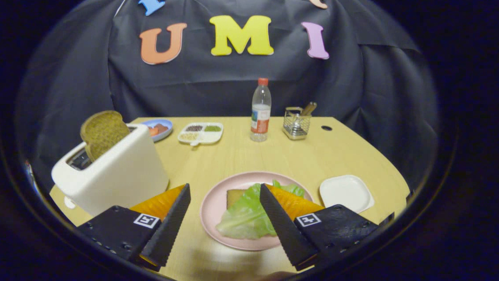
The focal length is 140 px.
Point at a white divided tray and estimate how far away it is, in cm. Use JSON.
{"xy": [196, 136], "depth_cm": 49.3}
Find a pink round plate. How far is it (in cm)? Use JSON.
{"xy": [240, 182], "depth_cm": 28.8}
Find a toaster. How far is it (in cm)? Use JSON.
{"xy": [124, 178], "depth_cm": 14.3}
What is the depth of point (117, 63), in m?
0.62
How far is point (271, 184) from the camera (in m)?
0.28
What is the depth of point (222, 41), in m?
0.67
